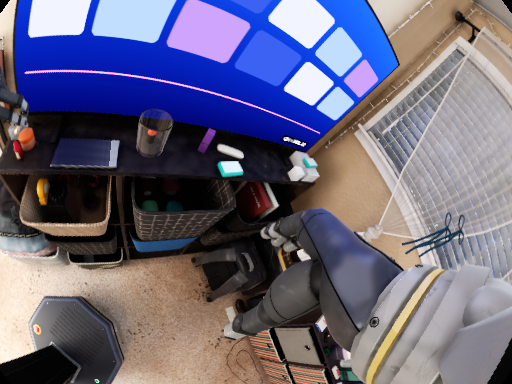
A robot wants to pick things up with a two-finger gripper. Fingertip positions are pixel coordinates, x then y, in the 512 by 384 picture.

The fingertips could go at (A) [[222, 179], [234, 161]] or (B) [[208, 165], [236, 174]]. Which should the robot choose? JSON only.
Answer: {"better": "A", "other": "finger_hits_object"}

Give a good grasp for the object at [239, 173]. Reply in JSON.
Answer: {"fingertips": [[216, 162], [240, 179]]}

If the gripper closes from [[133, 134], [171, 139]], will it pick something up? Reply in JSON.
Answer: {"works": true}

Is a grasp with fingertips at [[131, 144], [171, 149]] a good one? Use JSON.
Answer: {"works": false, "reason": "slips"}

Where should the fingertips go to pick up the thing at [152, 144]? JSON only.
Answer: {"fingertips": [[134, 133], [170, 140]]}

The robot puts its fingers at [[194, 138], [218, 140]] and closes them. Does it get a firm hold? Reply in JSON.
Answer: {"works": true}

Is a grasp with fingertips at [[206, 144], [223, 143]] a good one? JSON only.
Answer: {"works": false, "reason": "slips"}

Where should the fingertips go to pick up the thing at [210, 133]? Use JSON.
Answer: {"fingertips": [[197, 137], [216, 142]]}

